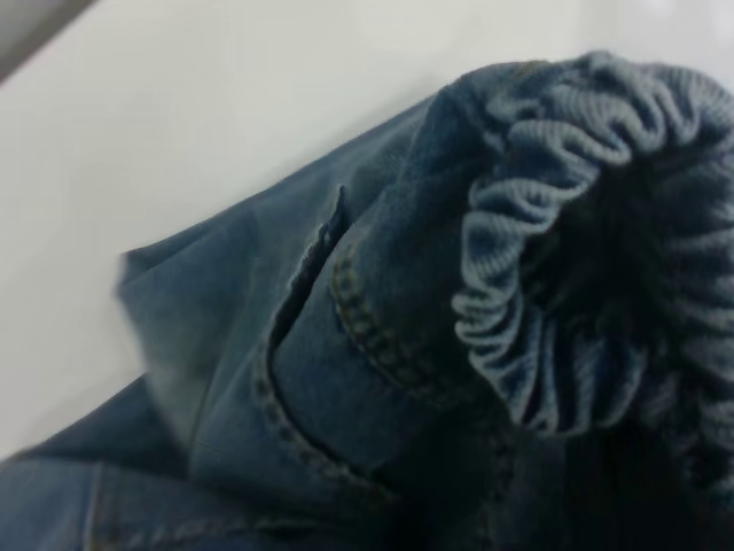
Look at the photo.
Operator: Compute the depth of pixel <287, 62> in camera coordinates.
Robot: 35.0 cm from the camera.
Operator: Give an estimate of the distance between pixel <52, 389> and pixel <36, 148>.
Robot: About 11.0 cm, straight-line.
Operator: What is the direct line distance between pixel <33, 317> and pixel <99, 249>?
Robot: Looks like 3.9 cm.
